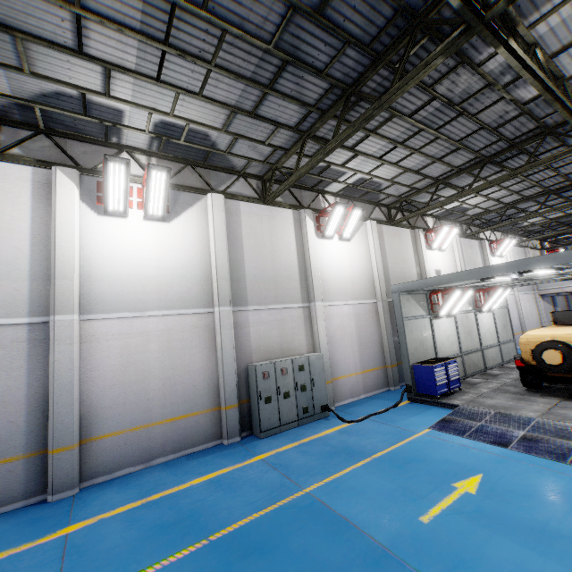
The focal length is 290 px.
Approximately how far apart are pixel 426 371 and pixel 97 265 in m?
11.2

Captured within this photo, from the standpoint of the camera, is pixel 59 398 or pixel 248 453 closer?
pixel 59 398

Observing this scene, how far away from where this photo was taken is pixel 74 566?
174 inches

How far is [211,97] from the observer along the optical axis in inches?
284

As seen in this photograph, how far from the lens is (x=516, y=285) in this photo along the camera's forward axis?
14.6 m

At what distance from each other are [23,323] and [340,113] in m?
9.39

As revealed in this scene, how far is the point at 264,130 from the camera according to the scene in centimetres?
861

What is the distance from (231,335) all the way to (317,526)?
18.2 ft

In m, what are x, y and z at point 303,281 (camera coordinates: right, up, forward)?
(0.70, 0.20, 11.41)

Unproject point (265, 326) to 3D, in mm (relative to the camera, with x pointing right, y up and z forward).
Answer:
(-715, -1445, 10164)

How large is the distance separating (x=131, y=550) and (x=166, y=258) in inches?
262

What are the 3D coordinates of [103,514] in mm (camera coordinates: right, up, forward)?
(-3637, -4544, 5691)

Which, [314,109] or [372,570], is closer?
[372,570]

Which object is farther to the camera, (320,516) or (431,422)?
(431,422)

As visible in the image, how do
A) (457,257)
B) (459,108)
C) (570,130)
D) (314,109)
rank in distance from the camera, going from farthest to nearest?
1. (457,257)
2. (570,130)
3. (459,108)
4. (314,109)

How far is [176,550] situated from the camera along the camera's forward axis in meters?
4.53

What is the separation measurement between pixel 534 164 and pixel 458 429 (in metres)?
9.51

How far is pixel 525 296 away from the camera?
922 inches

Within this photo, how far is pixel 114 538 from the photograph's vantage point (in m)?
4.96

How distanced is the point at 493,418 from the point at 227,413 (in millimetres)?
7727

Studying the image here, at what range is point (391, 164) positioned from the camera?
1108cm

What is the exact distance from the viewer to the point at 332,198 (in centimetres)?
1315

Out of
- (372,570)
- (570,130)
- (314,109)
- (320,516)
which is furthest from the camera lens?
(570,130)
